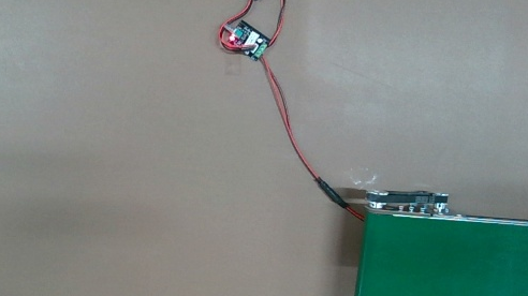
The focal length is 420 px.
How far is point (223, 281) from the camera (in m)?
0.616
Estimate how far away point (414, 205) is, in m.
0.548
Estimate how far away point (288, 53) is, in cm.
57.7
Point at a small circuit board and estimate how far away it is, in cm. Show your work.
Position in the image: (244, 37)
Opposite edges: (233, 30), (263, 51)
Apparent size = sqrt((263 - 233)**2 + (51 - 30)**2) = 37 px
Physical size ~ 5.0 cm
Distance = focal length * physical size / apparent size = 420 * 5.0 / 37 = 56.8 cm
